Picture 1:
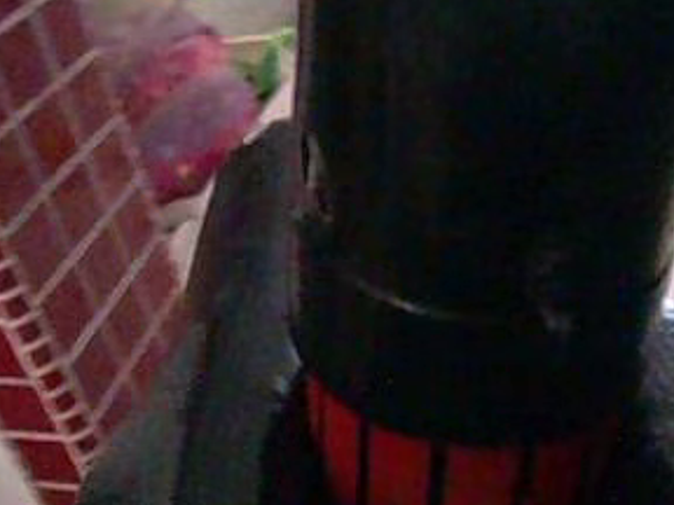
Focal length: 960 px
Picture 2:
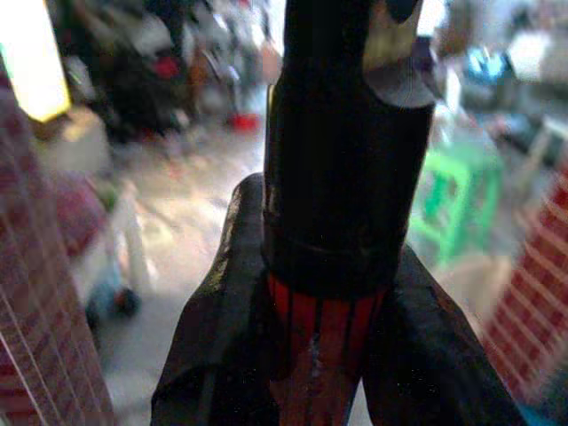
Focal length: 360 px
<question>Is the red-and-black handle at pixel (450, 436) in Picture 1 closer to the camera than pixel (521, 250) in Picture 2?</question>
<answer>yes</answer>
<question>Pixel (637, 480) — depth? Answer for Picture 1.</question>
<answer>about 6.2 cm</answer>
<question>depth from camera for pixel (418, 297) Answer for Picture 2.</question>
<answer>about 6.2 cm</answer>
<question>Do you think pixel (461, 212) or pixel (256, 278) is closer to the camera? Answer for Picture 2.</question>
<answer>pixel (256, 278)</answer>
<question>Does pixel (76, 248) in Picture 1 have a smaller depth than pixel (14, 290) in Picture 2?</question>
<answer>no</answer>
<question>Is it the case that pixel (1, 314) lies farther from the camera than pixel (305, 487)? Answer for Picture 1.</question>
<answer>yes</answer>
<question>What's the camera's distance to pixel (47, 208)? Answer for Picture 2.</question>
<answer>about 55.9 cm</answer>
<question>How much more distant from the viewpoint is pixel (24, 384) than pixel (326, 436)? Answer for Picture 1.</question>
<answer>about 52.3 cm</answer>
